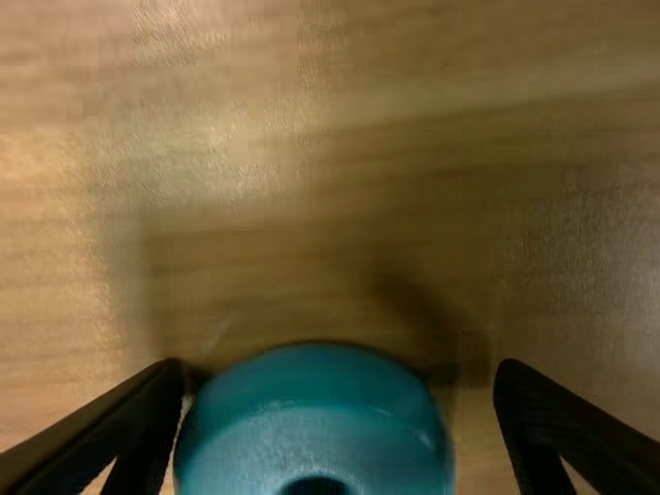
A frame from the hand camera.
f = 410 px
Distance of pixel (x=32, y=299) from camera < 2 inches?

Nope.

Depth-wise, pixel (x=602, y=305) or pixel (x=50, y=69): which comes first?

Pixel (x=50, y=69).

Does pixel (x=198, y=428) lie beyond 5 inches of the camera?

Nope.

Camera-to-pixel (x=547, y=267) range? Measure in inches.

~3.5 inches.

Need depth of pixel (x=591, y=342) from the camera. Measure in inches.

~3.8 inches.

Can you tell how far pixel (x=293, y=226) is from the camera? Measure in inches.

~3.3 inches.

